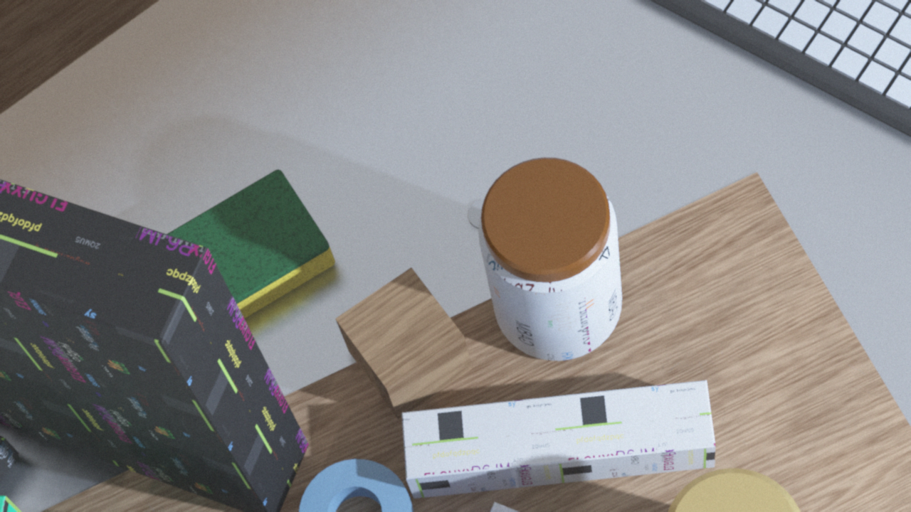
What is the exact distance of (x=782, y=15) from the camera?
132.1cm

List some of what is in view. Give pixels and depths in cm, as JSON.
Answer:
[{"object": "box", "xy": [559, 439], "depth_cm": 119.9}, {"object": "sponge", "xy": [261, 242], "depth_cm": 128.0}]

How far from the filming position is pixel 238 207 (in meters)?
1.291

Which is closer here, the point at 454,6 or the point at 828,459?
the point at 828,459

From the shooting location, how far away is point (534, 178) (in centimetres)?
116.4

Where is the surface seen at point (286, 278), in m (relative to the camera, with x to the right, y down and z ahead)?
(-0.103, 0.014, 1.279)

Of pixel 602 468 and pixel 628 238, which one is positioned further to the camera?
pixel 628 238

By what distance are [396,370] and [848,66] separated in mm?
345

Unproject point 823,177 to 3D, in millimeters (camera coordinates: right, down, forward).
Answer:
(226, -48, 1293)

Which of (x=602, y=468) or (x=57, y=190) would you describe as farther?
(x=57, y=190)

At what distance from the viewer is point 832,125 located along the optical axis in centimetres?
130.6

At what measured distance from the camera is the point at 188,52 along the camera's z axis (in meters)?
1.373

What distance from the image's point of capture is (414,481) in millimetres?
1204

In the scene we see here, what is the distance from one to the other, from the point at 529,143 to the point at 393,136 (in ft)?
0.285

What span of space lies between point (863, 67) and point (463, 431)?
1.131 ft

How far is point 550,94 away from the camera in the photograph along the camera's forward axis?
52.54 inches

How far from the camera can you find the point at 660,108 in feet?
4.340

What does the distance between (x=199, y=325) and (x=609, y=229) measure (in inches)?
10.20
